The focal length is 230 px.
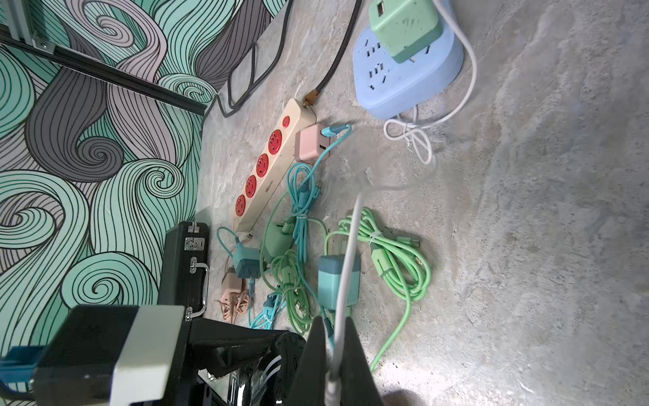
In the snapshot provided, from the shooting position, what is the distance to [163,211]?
2.289 ft

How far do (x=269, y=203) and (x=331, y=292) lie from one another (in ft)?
0.720

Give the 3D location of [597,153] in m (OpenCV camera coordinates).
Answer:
(0.167, -0.027, 0.141)

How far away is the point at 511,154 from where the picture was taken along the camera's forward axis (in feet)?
0.562

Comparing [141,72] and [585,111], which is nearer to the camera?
[585,111]

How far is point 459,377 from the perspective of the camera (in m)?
0.173

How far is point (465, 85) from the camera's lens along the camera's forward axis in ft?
0.657

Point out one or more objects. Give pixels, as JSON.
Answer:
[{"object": "thin white cable", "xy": [350, 247]}]

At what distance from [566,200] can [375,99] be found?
0.533ft

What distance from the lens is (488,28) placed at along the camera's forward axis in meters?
0.194

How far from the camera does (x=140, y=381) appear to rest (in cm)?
10.7

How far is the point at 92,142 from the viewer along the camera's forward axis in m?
0.611

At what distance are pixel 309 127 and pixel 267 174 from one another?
105 millimetres

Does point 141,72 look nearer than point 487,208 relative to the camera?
No

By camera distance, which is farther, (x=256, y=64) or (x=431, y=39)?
(x=256, y=64)

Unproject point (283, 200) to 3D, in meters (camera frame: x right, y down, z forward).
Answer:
(-0.076, 0.000, 0.371)

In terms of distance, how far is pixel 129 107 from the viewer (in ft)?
2.230

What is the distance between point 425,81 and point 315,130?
0.141m
